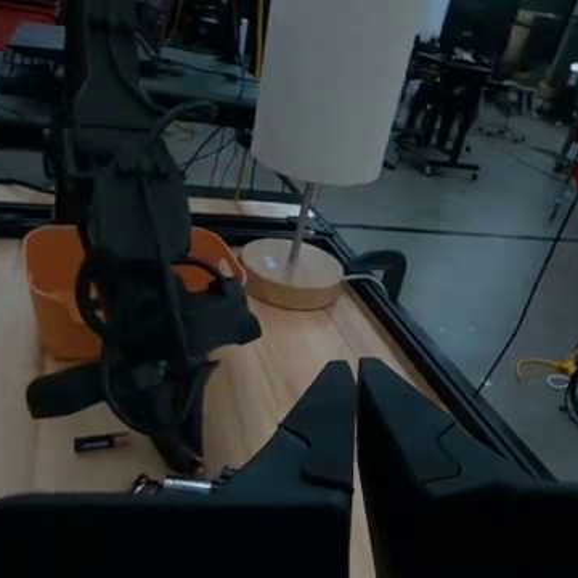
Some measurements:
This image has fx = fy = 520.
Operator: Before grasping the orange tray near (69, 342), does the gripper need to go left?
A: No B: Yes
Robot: B
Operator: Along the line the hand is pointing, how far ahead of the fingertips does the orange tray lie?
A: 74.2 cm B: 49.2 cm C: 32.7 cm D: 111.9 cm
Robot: C
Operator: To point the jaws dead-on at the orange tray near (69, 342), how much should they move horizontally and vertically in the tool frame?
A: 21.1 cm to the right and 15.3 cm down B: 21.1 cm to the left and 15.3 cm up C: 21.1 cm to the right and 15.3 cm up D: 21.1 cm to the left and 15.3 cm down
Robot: D
